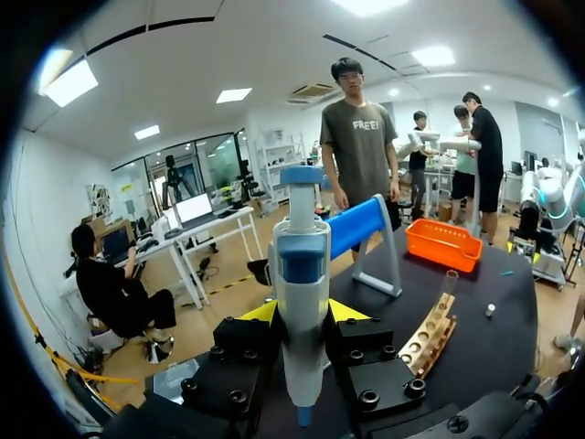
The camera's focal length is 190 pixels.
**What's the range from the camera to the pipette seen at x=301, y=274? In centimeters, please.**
8.1 centimeters, roughly.

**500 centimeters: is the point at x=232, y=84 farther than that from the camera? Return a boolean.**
False

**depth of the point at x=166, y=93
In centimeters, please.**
Roughly 187.4 centimeters from the viewpoint.

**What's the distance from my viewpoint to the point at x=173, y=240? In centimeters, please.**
It's roughly 136.3 centimeters from the lens.

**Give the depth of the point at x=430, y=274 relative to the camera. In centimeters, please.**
The point at x=430, y=274 sits about 50.8 centimeters away.

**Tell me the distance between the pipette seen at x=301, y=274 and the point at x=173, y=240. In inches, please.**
Estimated: 65.7 inches.

